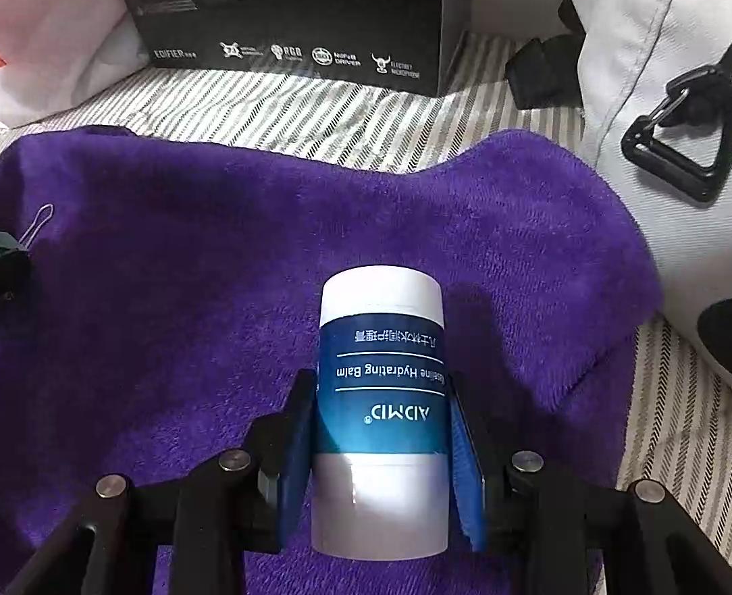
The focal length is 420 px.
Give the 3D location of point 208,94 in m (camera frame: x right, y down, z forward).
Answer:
(-0.100, -0.125, 0.224)

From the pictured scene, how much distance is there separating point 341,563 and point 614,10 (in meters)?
0.195

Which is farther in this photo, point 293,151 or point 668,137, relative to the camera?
point 293,151

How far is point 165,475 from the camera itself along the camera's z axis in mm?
130

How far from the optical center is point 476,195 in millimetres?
128

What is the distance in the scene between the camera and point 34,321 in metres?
0.162

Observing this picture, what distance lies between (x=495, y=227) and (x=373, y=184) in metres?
0.043

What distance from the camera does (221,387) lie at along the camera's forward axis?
143mm

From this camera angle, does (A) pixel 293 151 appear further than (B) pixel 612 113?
Yes

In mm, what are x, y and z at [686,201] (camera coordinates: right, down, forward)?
(94, -27, 94)

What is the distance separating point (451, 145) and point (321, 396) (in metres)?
0.142

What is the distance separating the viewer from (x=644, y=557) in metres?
0.046

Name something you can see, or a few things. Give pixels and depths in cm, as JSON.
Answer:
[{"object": "blue-and-white balm bottle", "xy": [381, 391], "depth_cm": 9.3}]

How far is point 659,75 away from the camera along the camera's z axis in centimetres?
8.2

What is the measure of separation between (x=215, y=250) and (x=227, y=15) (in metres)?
0.144

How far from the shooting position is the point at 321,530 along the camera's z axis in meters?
0.087

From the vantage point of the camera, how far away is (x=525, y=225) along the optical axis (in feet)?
0.400

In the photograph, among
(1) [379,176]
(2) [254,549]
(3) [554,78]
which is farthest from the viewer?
(3) [554,78]
